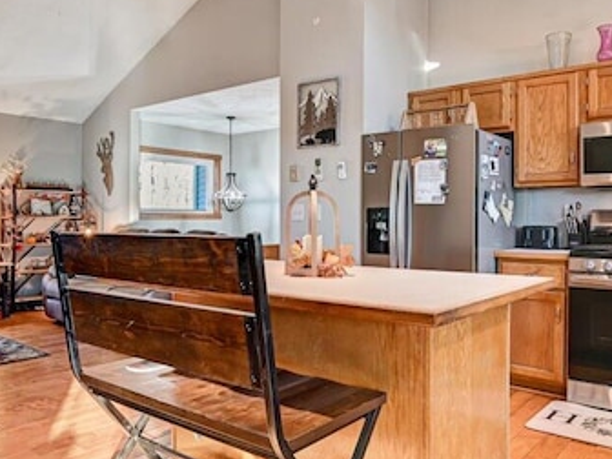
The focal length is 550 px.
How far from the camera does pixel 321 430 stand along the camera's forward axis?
1.30m

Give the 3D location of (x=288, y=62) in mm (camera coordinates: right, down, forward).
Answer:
(-126, -1304, 4293)

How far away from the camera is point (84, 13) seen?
223 inches

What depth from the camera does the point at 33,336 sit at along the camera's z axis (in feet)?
17.1

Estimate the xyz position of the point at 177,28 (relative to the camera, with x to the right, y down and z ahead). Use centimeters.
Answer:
(-140, -222, 612)

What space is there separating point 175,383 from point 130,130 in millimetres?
5647

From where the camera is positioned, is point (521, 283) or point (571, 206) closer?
point (521, 283)

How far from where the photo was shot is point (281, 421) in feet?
4.07

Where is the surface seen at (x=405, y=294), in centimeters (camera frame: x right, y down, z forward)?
(26, 17, 144)

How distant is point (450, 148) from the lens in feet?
11.1

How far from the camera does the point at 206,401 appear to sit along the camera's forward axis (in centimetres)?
153

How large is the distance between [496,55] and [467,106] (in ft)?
2.37

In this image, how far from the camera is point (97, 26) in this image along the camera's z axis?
5.90m

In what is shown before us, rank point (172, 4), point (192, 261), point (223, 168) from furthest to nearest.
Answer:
point (223, 168) → point (172, 4) → point (192, 261)

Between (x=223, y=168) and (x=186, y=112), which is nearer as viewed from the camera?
(x=186, y=112)

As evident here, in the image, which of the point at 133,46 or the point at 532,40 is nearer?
the point at 532,40

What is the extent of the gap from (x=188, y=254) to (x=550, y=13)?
362 centimetres

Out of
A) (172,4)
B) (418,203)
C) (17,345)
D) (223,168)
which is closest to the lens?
(418,203)

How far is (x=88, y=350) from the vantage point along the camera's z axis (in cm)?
466

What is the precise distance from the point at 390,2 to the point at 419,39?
461 mm

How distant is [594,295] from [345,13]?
8.16ft

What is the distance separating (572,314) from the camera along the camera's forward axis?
311 cm

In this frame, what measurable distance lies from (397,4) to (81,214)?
502 centimetres
